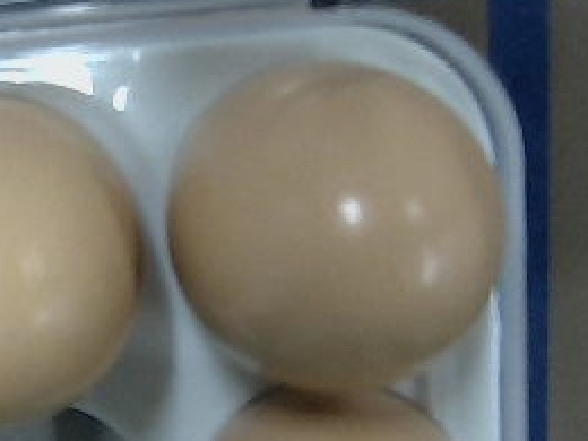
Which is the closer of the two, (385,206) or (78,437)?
(385,206)

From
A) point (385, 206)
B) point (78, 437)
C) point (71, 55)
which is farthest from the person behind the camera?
point (78, 437)

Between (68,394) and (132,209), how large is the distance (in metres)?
0.027

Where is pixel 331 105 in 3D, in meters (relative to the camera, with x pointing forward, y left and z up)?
(0.127, -0.004, 0.014)

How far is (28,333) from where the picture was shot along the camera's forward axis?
0.121 metres

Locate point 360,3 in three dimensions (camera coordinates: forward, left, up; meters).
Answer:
(0.178, -0.011, 0.036)

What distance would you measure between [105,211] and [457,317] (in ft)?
0.147

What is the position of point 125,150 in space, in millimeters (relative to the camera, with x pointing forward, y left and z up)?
(146, 24, 10)

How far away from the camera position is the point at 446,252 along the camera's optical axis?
124 millimetres

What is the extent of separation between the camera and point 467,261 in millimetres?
125

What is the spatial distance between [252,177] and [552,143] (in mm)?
78

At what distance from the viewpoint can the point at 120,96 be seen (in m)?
0.145

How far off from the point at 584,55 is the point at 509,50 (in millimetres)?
12

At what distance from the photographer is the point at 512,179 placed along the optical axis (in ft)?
0.609

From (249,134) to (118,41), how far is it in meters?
0.028

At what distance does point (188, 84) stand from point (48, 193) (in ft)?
0.097

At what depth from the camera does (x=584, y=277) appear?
19.1cm

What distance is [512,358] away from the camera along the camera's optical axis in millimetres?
191

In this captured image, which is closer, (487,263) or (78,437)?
(487,263)

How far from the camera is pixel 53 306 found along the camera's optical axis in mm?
122

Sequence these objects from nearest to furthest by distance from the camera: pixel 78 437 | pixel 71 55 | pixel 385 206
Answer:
pixel 385 206 → pixel 71 55 → pixel 78 437

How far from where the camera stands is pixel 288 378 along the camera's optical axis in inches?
5.17

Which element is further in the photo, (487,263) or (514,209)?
(514,209)
